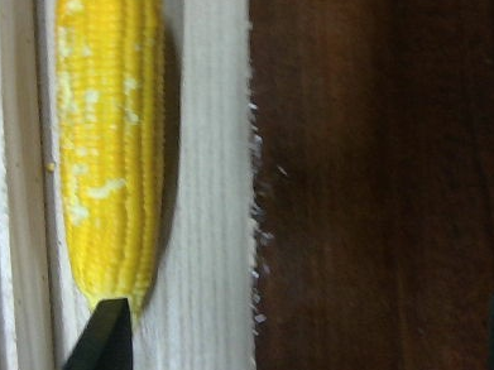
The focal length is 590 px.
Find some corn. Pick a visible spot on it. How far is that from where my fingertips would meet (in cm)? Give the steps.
Where the fingertips would meet: pixel (305, 308), depth ≈ 16.0 cm
Corn: pixel (109, 27), depth ≈ 26.2 cm
Forward = object depth - fingertip depth = 26.2 - 16.0 = 10.2 cm
Right of the fingertips ≈ -8.0 cm
Down from the fingertips ≈ -8.9 cm
Total distance = √(forward² + right² + down²) = √(10.2² + (-8.0)² + (-8.9)²) = 15.7 cm
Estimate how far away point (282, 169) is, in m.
0.214
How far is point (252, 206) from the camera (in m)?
0.214
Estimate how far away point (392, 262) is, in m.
0.214
